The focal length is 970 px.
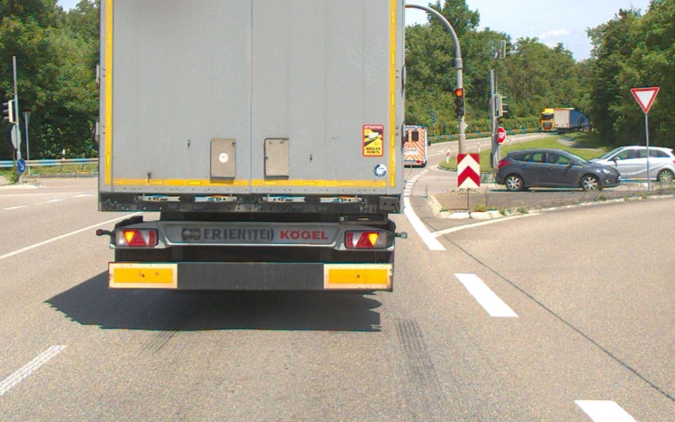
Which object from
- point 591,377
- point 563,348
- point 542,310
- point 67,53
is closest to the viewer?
point 591,377

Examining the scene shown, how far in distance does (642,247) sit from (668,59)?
42038mm

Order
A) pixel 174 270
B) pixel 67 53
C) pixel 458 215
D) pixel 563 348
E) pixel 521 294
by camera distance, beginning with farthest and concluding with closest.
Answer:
pixel 67 53 > pixel 458 215 > pixel 521 294 > pixel 174 270 > pixel 563 348

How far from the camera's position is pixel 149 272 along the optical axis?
8140 millimetres

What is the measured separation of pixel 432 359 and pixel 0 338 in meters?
3.51

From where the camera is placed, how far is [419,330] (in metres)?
8.38

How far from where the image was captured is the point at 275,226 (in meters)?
12.3

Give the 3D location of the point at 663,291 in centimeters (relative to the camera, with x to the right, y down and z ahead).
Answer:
(353, 83, 1064)

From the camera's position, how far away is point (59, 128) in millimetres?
59561

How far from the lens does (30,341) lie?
26.0 ft

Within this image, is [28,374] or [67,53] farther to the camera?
[67,53]

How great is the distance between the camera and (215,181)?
797cm

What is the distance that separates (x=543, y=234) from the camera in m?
17.6

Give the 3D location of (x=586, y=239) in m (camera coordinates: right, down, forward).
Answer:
(4.25, 0.46, 16.70)

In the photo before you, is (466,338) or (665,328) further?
(665,328)

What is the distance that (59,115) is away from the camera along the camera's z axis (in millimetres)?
60370

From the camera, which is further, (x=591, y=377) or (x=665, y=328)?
(x=665, y=328)

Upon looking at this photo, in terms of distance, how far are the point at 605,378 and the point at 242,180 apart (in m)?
3.17

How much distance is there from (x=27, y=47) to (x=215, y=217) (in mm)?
48641

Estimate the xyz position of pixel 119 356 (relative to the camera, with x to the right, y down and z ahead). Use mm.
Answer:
(-1642, 1045, 7373)

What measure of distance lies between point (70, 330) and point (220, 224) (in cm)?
237

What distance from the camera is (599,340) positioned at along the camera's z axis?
8.01m

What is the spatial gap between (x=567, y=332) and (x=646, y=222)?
42.0 feet
